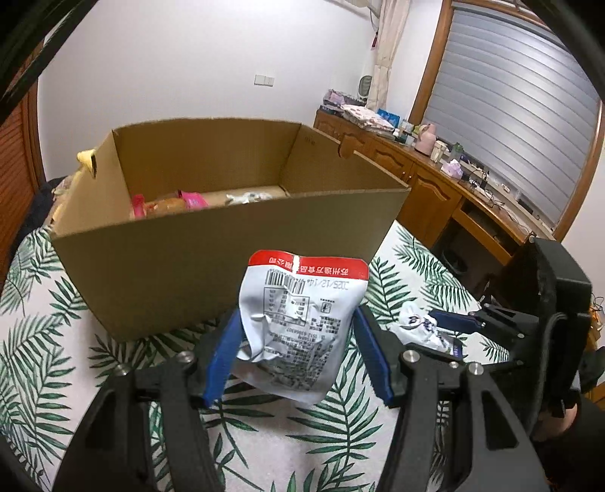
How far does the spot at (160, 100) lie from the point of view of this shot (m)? 1.25
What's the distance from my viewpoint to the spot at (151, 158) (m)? 0.26
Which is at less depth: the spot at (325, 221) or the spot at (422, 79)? spot at (325, 221)
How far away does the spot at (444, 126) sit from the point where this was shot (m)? 1.39
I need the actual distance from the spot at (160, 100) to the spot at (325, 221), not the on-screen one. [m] 1.90
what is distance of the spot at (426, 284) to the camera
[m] 0.31
